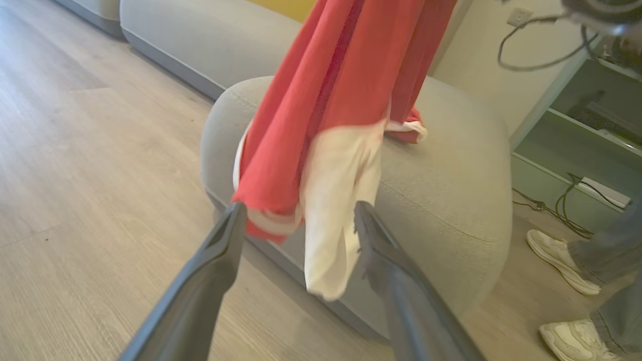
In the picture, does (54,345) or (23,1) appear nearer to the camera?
(54,345)

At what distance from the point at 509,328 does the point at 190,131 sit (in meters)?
1.147

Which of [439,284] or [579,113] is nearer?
[439,284]

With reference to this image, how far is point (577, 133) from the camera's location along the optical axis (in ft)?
4.758

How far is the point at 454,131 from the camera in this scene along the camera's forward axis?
1.873ft

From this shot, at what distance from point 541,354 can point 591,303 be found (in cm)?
44.0

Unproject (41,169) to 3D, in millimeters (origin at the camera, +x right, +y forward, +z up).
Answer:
(-690, 612, 26)

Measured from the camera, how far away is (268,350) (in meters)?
0.484

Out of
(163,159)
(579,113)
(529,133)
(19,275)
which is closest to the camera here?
(19,275)

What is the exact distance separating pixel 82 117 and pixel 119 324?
729 millimetres

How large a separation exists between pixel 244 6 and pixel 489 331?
5.205ft

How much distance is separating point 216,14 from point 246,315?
108.4cm

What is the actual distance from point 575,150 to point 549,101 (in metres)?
0.323

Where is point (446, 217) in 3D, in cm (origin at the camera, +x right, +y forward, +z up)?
(16.8, 37.1, -4.9)

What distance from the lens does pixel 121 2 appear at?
1.245 meters

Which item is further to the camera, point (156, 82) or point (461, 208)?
point (156, 82)

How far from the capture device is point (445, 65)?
1867 mm

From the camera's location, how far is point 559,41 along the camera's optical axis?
147.9 centimetres

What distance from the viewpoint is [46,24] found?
4.263ft

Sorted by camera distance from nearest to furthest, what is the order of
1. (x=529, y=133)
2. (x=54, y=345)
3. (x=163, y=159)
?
(x=54, y=345), (x=163, y=159), (x=529, y=133)

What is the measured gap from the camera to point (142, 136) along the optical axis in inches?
33.17

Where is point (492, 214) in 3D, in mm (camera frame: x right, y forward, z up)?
(244, 394, -48)

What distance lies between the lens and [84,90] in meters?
0.934
